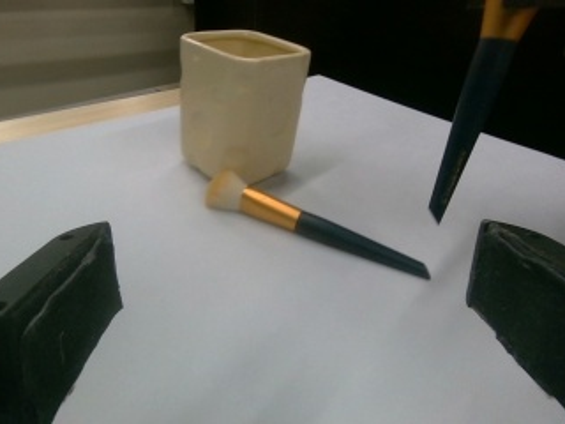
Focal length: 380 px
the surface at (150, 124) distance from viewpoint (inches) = 15.9
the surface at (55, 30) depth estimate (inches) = 50.1
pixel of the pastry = Pastry not visible
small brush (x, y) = (311, 227)
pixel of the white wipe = Not visible
